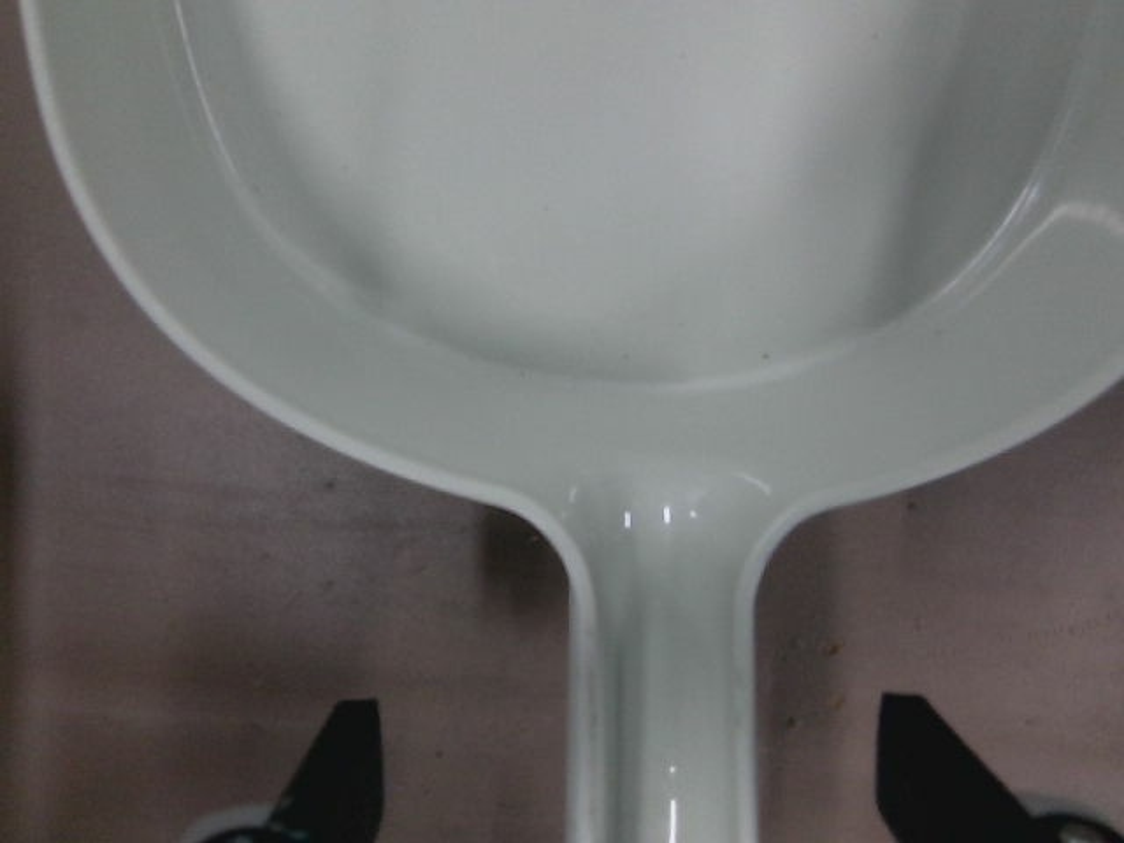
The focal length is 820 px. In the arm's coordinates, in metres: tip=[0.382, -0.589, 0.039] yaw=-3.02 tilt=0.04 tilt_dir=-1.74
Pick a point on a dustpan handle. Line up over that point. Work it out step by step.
Dustpan handle: at (666, 703)
Going straight down, the gripper lands at: (625, 715)
Offset right in the picture ≈ 0.005 m
Offset up in the picture ≈ 0.014 m
Picture right, in the arm's axes = (cos(yaw), sin(yaw)) = (cos(-3.02), sin(-3.02)) = (-0.993, -0.121)
Picture up, in the arm's axes = (-sin(yaw), cos(yaw)) = (0.121, -0.993)
Move = offset right × picture right + offset up × picture up = 0.005 × (-0.993, -0.121) + 0.014 × (0.121, -0.993) = (-0.003, -0.015) m
New position = tip + move = (0.382, -0.589) + (-0.003, -0.015) = (0.379, -0.604) m
Distance to move = √((-0.003)² + (-0.015)²) = 0.015 m
Lined up already (within 0.02 m)? 0.015 < 0.02, so yes
